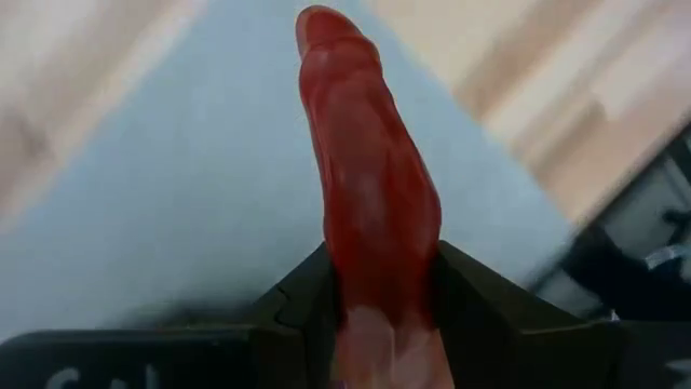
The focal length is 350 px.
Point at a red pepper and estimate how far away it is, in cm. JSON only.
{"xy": [382, 211], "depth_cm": 9.0}
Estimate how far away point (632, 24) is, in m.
0.297
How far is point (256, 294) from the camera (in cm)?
28.8
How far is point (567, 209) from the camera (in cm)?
31.9
